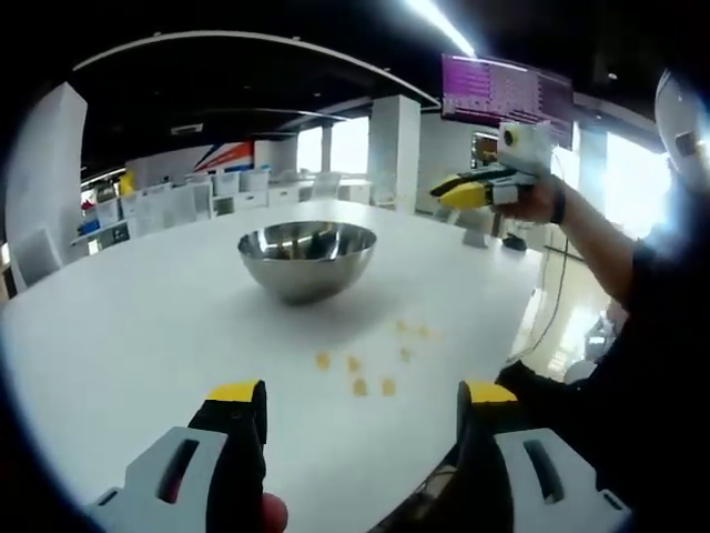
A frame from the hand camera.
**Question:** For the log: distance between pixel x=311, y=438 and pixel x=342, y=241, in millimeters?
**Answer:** 305 mm

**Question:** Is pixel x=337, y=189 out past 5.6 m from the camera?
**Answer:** No

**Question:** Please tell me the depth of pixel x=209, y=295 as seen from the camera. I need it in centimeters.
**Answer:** 32.7 cm

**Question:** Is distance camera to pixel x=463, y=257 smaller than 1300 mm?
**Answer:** Yes

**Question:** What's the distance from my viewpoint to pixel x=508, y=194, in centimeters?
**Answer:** 22.9 cm

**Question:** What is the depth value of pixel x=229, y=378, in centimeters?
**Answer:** 19.0 cm

